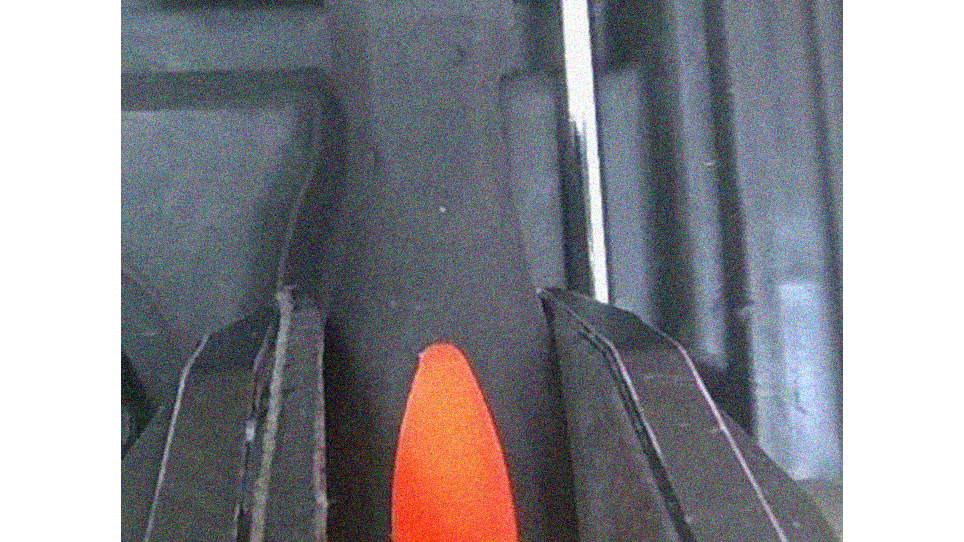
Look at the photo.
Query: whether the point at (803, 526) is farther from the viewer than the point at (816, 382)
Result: nope
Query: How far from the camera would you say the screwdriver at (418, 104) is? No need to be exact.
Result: 9 cm
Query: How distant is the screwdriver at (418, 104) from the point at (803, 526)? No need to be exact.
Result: 5 cm
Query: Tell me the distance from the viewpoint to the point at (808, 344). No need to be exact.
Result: 11 cm
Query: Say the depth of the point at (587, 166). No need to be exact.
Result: 12 cm
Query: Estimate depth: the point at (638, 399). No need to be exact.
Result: 8 cm
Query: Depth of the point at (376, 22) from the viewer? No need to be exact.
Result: 9 cm
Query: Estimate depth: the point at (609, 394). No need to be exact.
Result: 8 cm
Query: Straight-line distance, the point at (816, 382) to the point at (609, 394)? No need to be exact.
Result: 5 cm
